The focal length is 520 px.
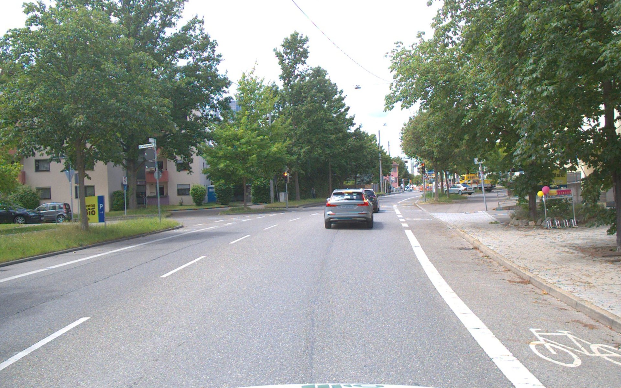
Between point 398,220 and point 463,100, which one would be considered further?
point 398,220

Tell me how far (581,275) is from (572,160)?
12.7ft

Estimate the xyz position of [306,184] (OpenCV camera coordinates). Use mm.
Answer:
(-1294, -845, 70330)

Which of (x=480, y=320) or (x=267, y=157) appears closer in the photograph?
(x=480, y=320)

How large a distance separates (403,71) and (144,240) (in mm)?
11138

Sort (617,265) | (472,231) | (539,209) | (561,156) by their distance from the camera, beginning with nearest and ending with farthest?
(617,265) → (561,156) → (472,231) → (539,209)

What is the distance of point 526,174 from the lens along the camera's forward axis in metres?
19.2

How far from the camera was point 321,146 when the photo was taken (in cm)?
5803

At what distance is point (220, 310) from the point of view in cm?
658

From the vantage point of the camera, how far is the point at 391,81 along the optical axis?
65.2 feet

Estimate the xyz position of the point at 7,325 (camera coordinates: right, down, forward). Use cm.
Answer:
(-372, 155, 631)

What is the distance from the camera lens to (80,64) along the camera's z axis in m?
18.8

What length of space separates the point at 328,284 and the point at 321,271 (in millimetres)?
1108

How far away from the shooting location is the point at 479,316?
21.0 feet

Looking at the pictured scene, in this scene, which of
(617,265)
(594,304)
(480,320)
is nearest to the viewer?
(480,320)

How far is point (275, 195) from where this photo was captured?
218 feet

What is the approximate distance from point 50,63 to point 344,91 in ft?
168

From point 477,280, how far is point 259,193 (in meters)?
54.8

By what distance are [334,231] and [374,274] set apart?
29.4ft

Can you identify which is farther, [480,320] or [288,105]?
[288,105]

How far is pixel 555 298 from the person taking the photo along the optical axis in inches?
302

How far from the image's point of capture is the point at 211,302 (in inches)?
285

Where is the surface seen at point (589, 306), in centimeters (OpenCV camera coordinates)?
(358, 143, 682)
